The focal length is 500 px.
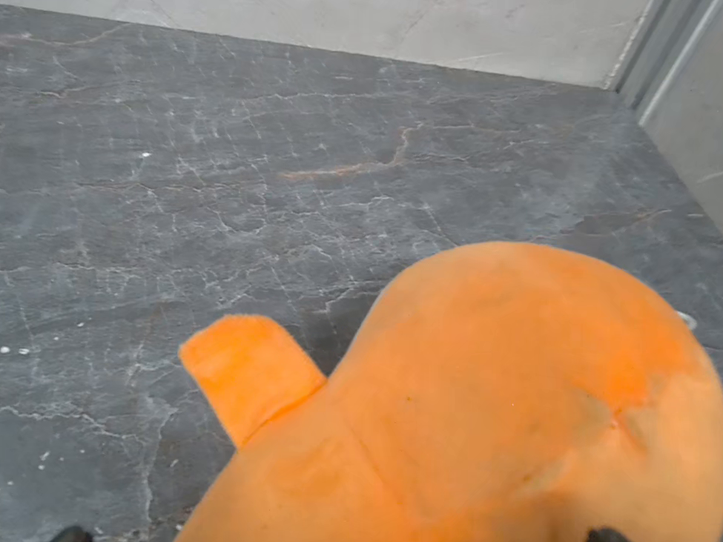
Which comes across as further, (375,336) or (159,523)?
(159,523)

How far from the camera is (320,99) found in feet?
1.18

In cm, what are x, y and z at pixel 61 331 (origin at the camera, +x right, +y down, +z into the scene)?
(-12.5, 2.3, 20.5)

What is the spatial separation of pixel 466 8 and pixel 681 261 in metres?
0.27

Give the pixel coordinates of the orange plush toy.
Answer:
[470,451]

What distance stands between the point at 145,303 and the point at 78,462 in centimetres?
6.8

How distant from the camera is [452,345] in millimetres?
135

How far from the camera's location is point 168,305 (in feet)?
0.73

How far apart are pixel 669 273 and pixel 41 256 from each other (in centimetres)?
34.0

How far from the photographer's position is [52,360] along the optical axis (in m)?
0.20

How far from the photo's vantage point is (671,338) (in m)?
0.14

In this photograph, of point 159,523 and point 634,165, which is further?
point 634,165

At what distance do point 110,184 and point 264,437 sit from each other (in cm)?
19.3

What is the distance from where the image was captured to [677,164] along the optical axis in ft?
1.36

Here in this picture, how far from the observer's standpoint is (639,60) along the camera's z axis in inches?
17.04

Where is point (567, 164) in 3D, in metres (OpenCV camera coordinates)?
(0.147, -0.072, 0.360)

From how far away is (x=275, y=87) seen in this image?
1.177ft
